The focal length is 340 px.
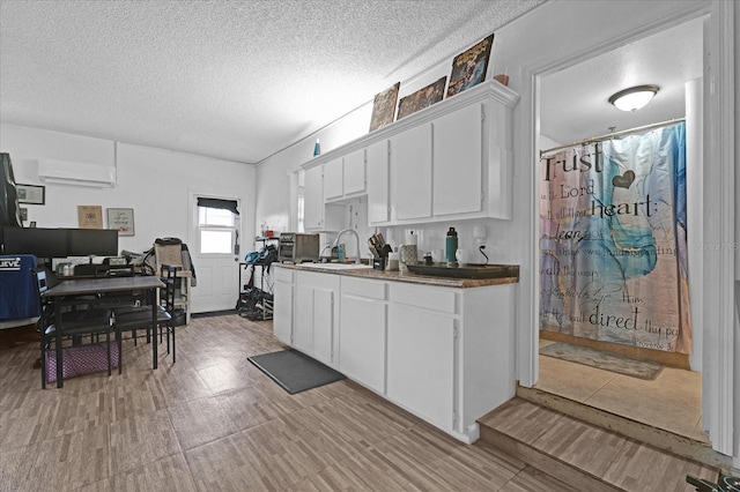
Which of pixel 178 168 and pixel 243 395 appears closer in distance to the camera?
pixel 243 395

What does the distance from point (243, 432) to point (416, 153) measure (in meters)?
2.36

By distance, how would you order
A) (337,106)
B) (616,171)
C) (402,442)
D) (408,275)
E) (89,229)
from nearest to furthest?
(402,442)
(408,275)
(616,171)
(337,106)
(89,229)

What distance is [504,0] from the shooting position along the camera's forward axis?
7.52 feet

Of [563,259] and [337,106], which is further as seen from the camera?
[337,106]

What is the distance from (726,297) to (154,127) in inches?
235

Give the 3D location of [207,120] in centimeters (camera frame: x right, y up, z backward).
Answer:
(-216, 167, -446)

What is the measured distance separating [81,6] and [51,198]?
371 cm

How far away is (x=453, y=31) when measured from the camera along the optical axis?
263 cm

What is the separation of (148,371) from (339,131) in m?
3.36

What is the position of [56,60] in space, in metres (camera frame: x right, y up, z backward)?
(-2.83, 1.67, -3.03)

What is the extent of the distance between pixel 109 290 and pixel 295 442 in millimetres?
2166

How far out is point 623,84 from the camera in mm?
2855

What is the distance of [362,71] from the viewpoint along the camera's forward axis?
127 inches

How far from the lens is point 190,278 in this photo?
526cm

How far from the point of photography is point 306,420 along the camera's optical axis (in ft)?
7.41

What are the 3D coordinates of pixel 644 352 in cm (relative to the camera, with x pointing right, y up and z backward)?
(240, -93, -294)

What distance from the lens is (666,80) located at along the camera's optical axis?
107 inches

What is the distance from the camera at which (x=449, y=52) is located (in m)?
2.88

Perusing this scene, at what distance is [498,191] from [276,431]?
85.6 inches

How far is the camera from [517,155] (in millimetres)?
2418

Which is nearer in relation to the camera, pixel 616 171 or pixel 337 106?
pixel 616 171

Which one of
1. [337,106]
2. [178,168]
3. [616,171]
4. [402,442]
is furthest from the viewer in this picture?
[178,168]
